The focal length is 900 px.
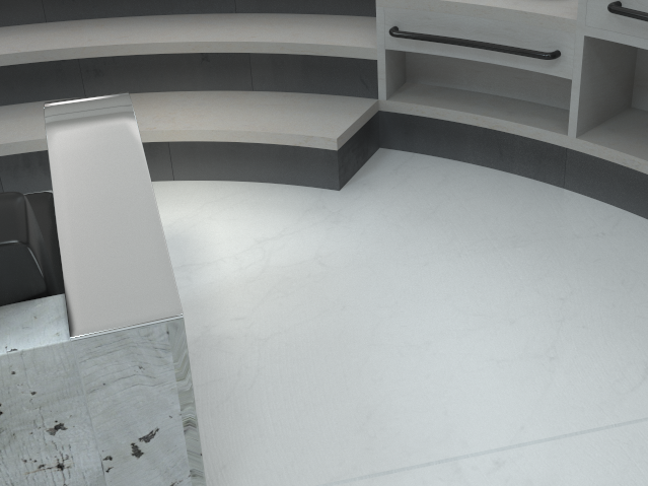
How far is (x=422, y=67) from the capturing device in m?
3.02

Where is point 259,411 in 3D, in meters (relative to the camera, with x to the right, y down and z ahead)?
(-0.13, 0.35, 1.88)

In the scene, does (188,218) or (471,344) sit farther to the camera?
(188,218)

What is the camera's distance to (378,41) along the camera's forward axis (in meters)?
2.84

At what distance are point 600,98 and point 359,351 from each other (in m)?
1.16

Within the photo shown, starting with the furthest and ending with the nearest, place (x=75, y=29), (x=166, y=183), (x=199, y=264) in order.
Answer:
(x=75, y=29)
(x=166, y=183)
(x=199, y=264)

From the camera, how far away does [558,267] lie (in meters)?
2.30

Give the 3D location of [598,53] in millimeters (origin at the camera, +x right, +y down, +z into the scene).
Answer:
(790, -545, 2525)

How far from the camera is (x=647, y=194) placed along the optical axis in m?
2.46

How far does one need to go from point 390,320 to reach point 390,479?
20.5 inches

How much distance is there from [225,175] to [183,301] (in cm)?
69

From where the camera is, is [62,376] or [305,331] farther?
[305,331]

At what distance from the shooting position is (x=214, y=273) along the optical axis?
2373mm

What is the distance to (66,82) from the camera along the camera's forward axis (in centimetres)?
306

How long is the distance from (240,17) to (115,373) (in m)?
2.20

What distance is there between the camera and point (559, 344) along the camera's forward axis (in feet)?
6.60

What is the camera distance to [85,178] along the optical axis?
4.76 feet

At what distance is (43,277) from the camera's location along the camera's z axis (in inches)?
49.1

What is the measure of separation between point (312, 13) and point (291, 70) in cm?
36

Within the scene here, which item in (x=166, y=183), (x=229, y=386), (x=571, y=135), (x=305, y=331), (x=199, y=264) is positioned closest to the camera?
(x=229, y=386)

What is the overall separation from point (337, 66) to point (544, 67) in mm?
708

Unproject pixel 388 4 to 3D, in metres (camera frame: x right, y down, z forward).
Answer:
(0.20, -0.74, 2.77)

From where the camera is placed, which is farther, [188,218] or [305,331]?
[188,218]
